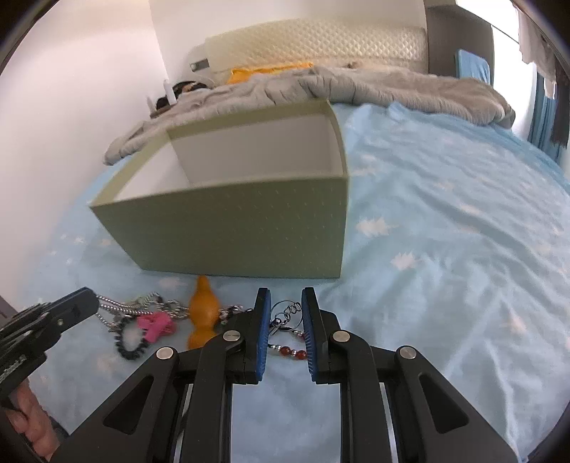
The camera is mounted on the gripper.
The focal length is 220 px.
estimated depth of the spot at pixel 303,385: 13.1 cm
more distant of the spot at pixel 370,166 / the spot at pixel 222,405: the spot at pixel 370,166
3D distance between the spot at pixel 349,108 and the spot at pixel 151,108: 156.4 cm
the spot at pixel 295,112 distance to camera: 23.4 cm
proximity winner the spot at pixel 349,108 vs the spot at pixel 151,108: the spot at pixel 349,108
